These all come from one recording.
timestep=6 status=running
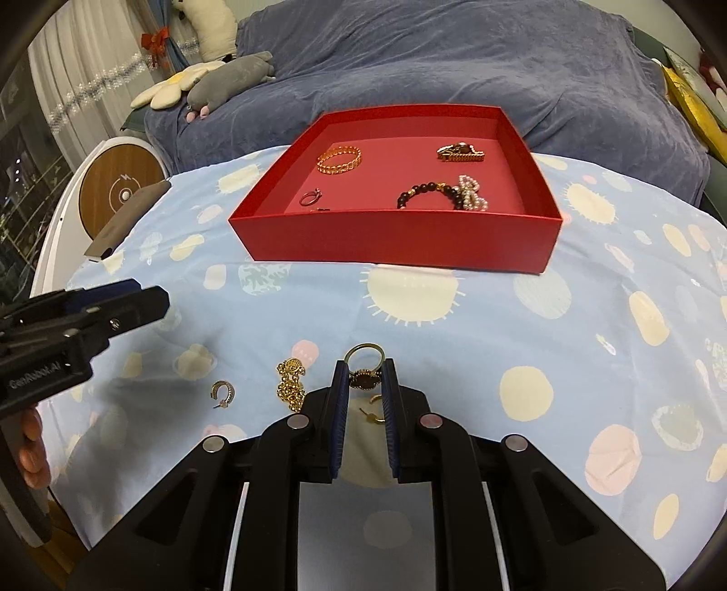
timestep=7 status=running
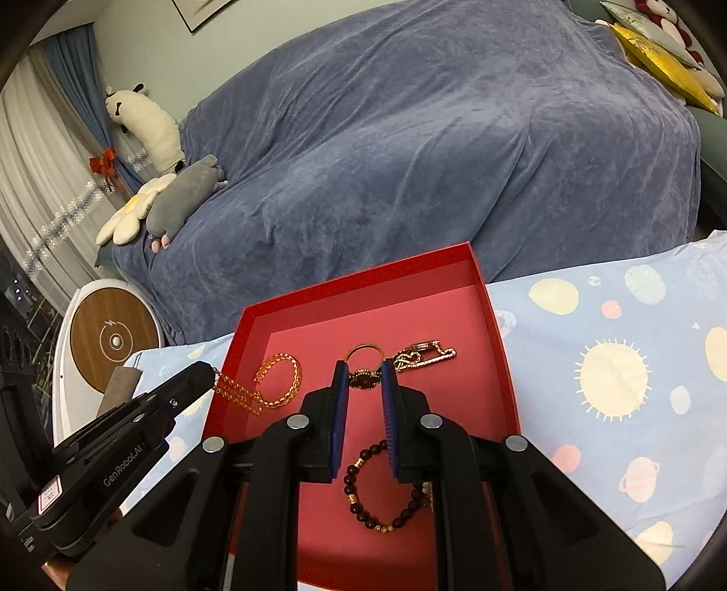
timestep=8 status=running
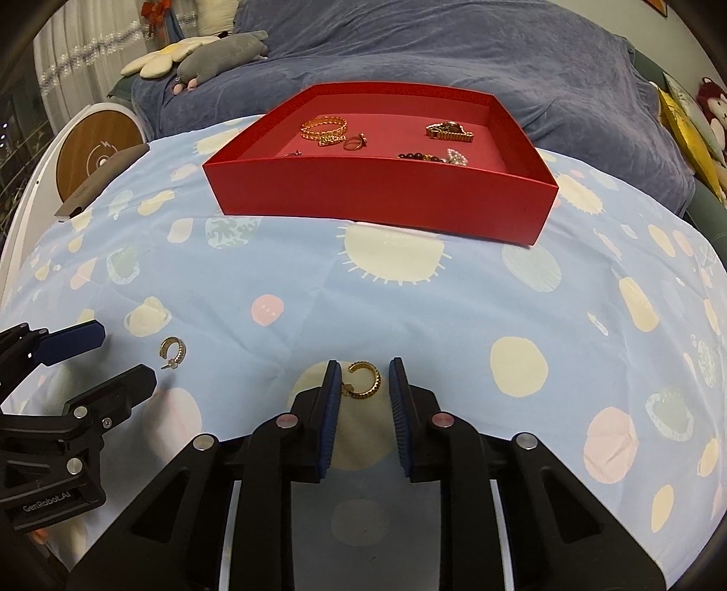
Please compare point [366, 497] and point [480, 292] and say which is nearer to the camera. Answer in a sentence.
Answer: Of point [480, 292] and point [366, 497], the one nearer the lens is point [366, 497].
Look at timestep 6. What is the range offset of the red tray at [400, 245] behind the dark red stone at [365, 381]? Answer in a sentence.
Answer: Depth-wise, the red tray at [400, 245] exceeds the dark red stone at [365, 381] by 5.6 centimeters.
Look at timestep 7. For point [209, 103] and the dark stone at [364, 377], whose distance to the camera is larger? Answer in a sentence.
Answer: From the camera's viewpoint, the farther of point [209, 103] and the dark stone at [364, 377] is point [209, 103].
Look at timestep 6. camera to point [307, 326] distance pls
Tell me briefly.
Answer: The photo places point [307, 326] at a depth of 18.5 centimeters.
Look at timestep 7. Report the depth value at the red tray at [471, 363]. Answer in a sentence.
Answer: Seen from the camera, the red tray at [471, 363] lies at a depth of 19.6 centimeters.
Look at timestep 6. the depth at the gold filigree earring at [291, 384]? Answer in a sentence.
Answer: The gold filigree earring at [291, 384] is at a depth of 16.2 centimeters.
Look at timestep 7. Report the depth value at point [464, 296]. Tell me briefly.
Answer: Point [464, 296] appears at a camera distance of 23.8 centimeters.
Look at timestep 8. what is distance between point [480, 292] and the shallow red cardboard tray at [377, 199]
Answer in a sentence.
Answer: The segment joining point [480, 292] and the shallow red cardboard tray at [377, 199] has a length of 8.3 centimeters.
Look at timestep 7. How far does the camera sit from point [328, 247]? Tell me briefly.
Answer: Point [328, 247] lies at roughly 70.2 centimeters from the camera.
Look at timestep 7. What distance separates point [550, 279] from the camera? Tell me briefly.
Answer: The camera sees point [550, 279] at a depth of 21.5 centimeters.
